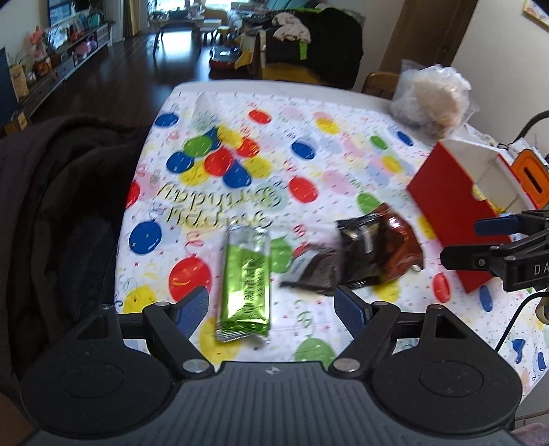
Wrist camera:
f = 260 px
So how far is the box at (x=441, y=188) from the green packet at (x=244, y=308) in centimetres? -> Roughly 31.8cm.
Is the width of the green packet at (x=244, y=308) above 1.7cm? -> Yes.
Depth to the green packet at (x=244, y=308), please. Give it in centimetres. -> Roughly 21.6cm.
What depth does the camera see the box at (x=441, y=188) at in centimetres? -> Roughly 31.6cm.
